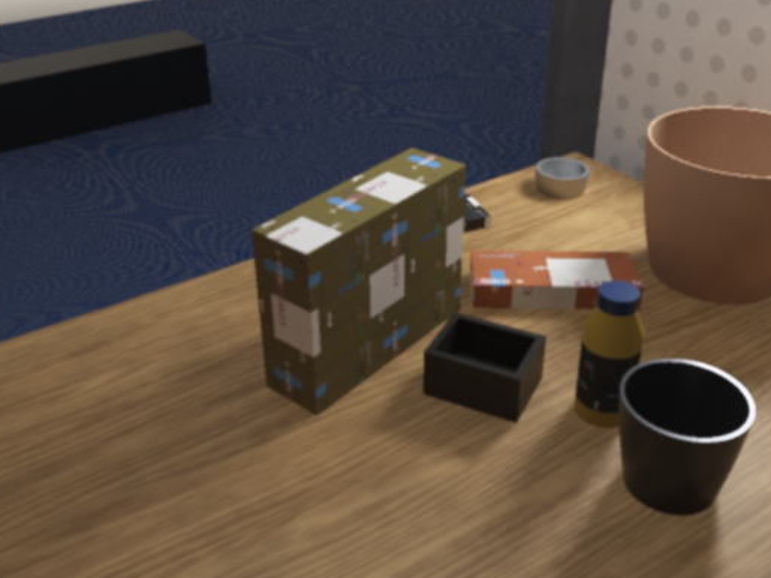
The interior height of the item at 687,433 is 0.076m.
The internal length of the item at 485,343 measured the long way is 0.069m.
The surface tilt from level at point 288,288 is 90 degrees.
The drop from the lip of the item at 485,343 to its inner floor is 0.038m.
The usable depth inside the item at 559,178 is 0.023m.
